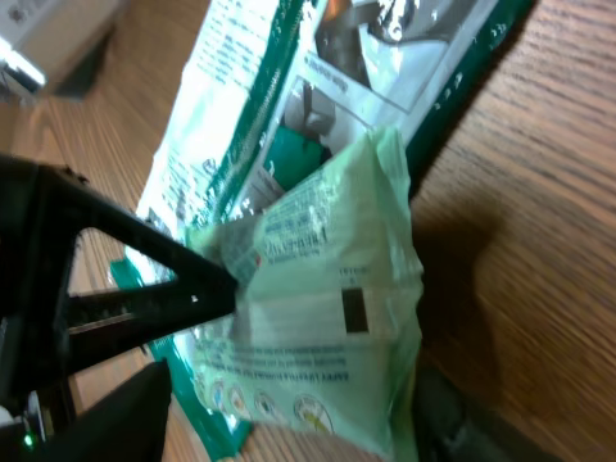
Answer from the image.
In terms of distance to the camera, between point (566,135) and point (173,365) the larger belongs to point (173,365).
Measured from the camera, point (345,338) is 10.3 centimeters away.
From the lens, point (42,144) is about 49.5 centimeters away.
